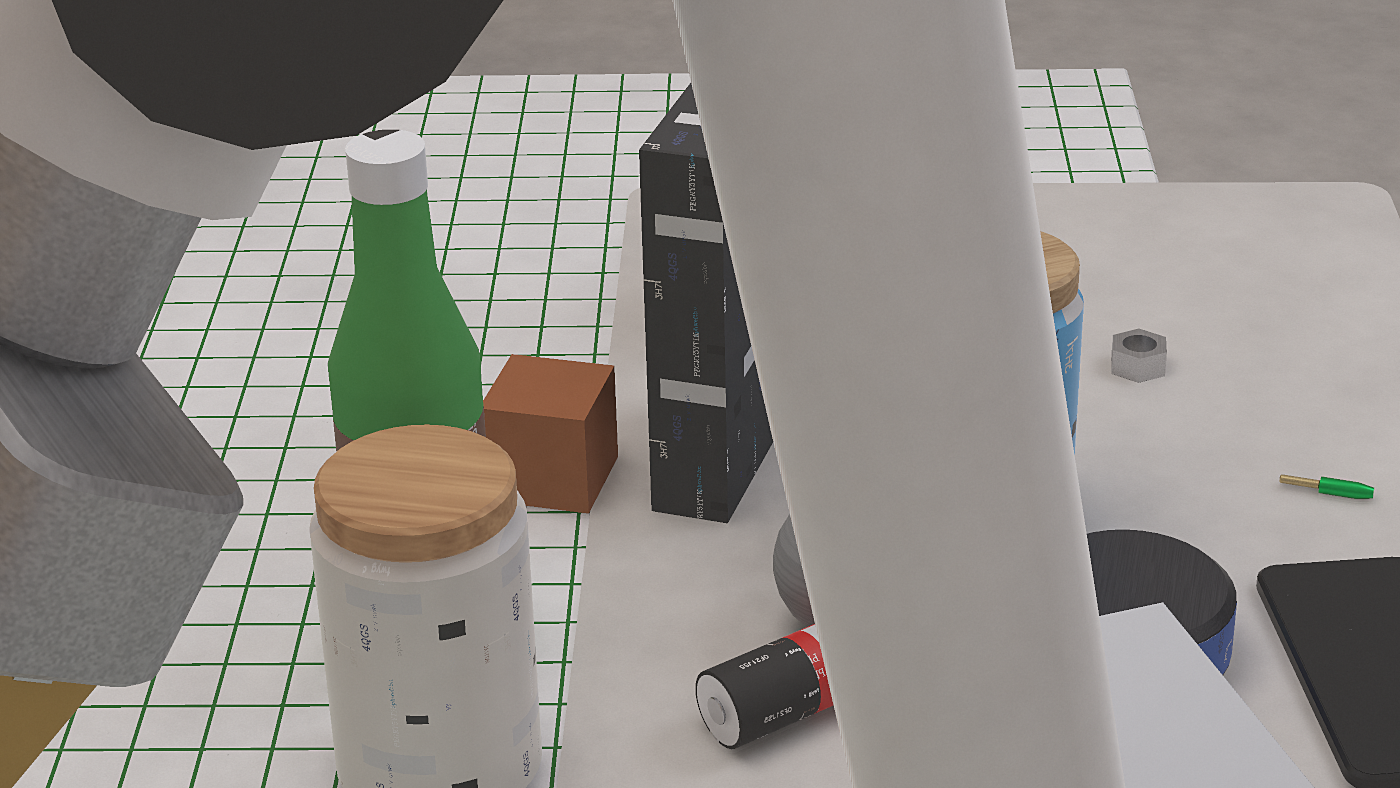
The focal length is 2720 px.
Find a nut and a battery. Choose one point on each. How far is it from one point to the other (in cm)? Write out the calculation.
Nut: pixel (1138, 355), depth ≈ 130.9 cm
Battery: pixel (764, 689), depth ≈ 106.5 cm
Difference in the image plane ≈ 22.9 cm
Depth difference = 130.9 − 106.5 = 24.4 cm
Total distance = √(difference in the image plane² + depth difference²) = √(22.9² + 24.4²) = 33.5 cm
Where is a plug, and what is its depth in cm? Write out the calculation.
Location: (1332, 486)
Edges: (1279, 478), (1373, 493)
Size in the image = √((1373 − 1279)² + (493 − 478)²) = 95 px
Actual size ≈ 4.2 cm
Depth = focal length × actual size / size in the image = 2720 × 4.2 / 95 = 120.3 cm
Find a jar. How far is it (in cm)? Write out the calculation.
Location: (426, 612)
Edges: (319, 615), (532, 602)
Size in the image = √((532 − 319)² + (615 − 602)²) = 213 px
Actual size ≈ 7.9 cm
Depth = focal length × actual size / size in the image = 2720 × 7.9 / 213 = 100.9 cm
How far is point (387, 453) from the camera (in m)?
1.016
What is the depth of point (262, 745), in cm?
108.8
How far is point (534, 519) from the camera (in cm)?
122.5
